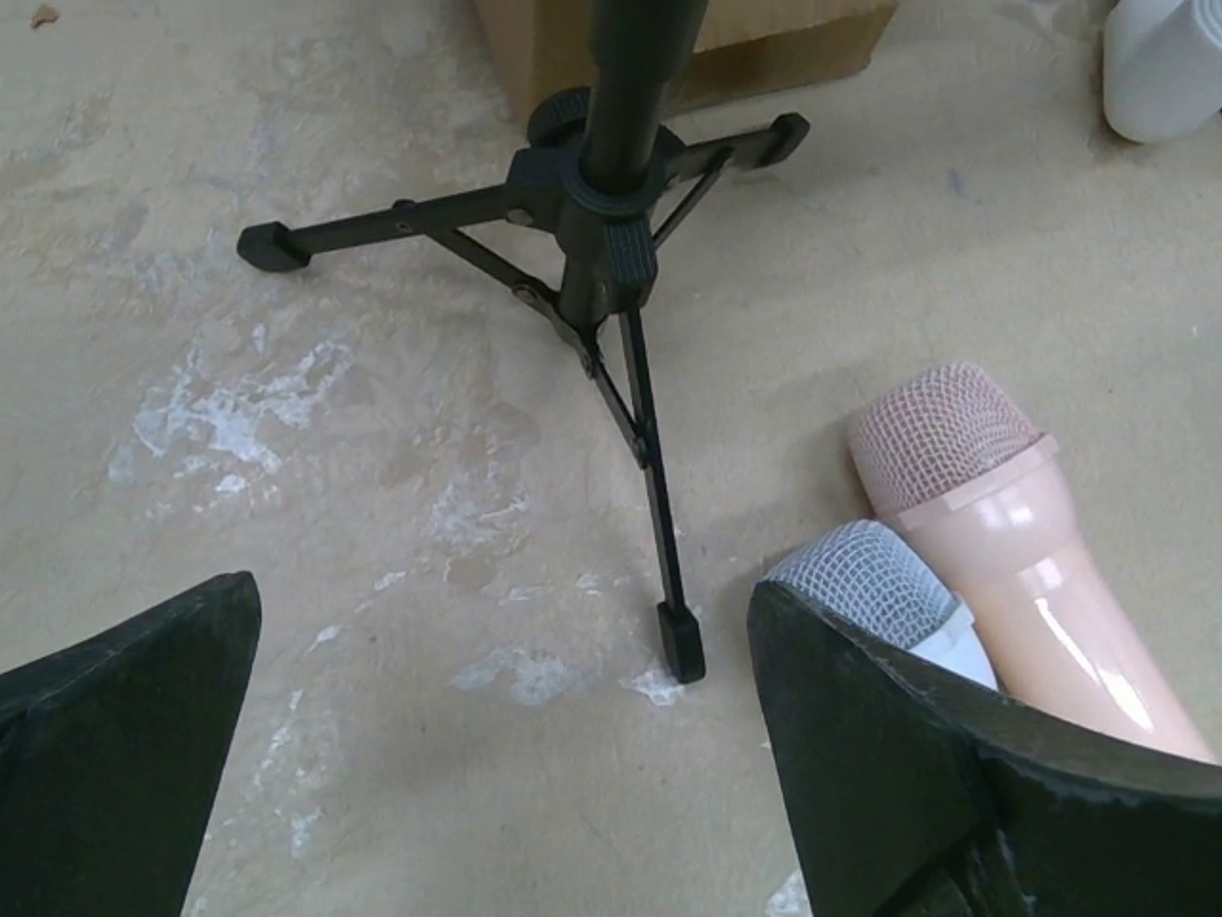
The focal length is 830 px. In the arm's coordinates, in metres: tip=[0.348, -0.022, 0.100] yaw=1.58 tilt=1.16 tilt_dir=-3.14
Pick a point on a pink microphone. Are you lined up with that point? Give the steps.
Pink microphone: pixel (963, 478)
Going straight down, the gripper lands at: (510, 647)
Offset right in the image ≈ 0.114 m
Offset up in the image ≈ 0.038 m
Image right, in the arm's axes = (cos(yaw), sin(yaw)) = (cos(1.58), sin(1.58)) = (-0.009, 1.000)
Image up, in the arm's axes = (-sin(yaw), cos(yaw)) = (-1.000, -0.009)
Move = offset right * image right + offset up * image up = 0.114 * (-0.009, 1.000) + 0.038 * (-1.000, -0.009) = (-0.039, 0.114) m
New position = tip + move = (0.348, -0.022) + (-0.039, 0.114) = (0.309, 0.092) m
Length of the move = sqrt((-0.039)^2 + 0.114^2) = 0.120 m
Lined up (within 0.02 m)? 0.120 >= 0.02, so no
